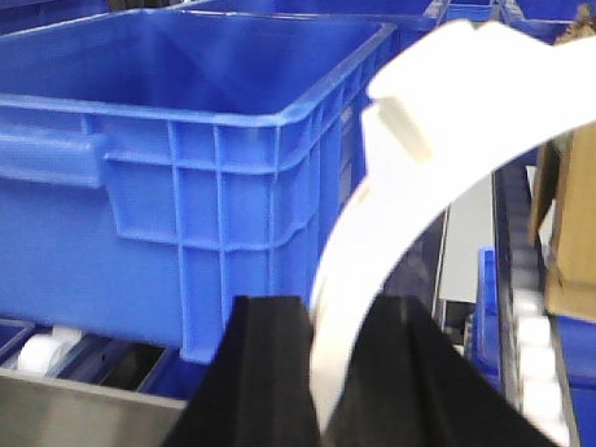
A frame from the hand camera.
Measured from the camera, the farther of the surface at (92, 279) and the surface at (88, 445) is the surface at (92, 279).
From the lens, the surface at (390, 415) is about 8.8 centimetres away.
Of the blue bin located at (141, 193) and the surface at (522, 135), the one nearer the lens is the surface at (522, 135).
